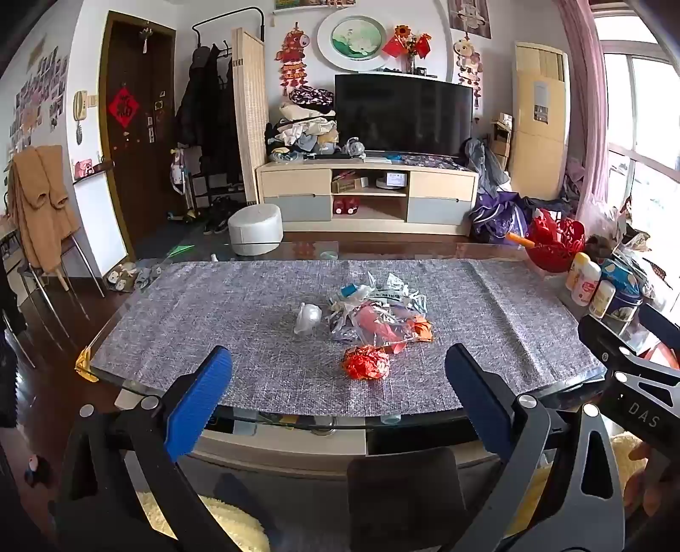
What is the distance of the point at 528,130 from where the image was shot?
1.373 m

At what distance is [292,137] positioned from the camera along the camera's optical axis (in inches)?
64.86

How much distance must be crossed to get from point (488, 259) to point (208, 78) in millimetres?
2255

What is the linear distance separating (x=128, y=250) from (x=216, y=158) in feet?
3.265

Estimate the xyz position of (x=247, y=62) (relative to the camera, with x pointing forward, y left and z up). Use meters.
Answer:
(1.160, 0.584, 1.323)

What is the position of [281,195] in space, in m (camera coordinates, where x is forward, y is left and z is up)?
(1.647, 0.394, 0.515)

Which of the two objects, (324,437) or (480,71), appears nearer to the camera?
(324,437)

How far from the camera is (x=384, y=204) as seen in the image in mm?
1908

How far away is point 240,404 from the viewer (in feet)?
0.994

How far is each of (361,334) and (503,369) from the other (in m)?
0.239

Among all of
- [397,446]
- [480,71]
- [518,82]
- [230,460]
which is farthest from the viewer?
[480,71]

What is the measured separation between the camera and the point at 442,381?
33.3 centimetres

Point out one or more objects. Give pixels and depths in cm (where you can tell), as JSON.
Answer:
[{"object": "crumpled red foil ball", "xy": [366, 362], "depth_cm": 32.7}, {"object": "grey table mat", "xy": [213, 323], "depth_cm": 44.1}, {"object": "small clear wad", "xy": [307, 319]}]

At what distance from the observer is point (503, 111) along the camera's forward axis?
62.49 inches

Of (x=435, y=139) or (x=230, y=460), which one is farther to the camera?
(x=435, y=139)

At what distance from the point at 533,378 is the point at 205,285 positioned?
674 millimetres

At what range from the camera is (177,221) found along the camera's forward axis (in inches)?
81.46

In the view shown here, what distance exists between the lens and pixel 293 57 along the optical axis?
153.0cm
